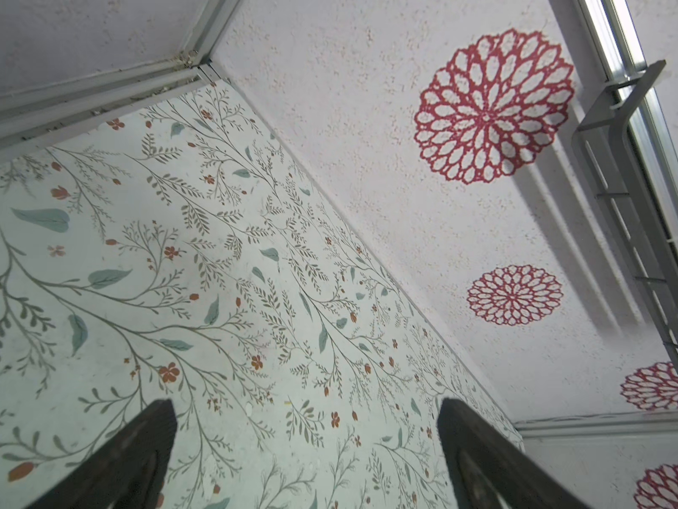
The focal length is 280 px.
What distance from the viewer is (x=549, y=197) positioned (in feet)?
1.740

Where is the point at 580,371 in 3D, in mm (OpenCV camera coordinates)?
(568, 260, 749)

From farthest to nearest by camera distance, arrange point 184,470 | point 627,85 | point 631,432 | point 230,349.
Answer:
point 631,432, point 627,85, point 230,349, point 184,470

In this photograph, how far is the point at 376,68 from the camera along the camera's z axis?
45.8 centimetres

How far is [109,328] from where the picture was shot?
0.675 ft

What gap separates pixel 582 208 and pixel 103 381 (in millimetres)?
691

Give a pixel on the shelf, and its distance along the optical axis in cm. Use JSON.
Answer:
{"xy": [615, 115], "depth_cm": 36.1}

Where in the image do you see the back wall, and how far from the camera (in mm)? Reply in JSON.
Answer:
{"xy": [364, 175], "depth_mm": 562}

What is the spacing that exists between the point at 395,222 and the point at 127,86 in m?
0.491

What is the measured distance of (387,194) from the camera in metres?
0.579

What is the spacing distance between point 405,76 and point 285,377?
44.8 centimetres

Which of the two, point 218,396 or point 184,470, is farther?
point 218,396

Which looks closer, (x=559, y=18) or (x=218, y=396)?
(x=218, y=396)

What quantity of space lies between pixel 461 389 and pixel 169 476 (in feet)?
2.078

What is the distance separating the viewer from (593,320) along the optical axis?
0.656 meters

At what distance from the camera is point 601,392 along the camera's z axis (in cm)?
77.2

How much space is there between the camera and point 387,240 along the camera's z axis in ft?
2.102

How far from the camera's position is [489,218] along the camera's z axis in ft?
1.880

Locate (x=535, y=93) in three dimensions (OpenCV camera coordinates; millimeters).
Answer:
(283, -220, 448)
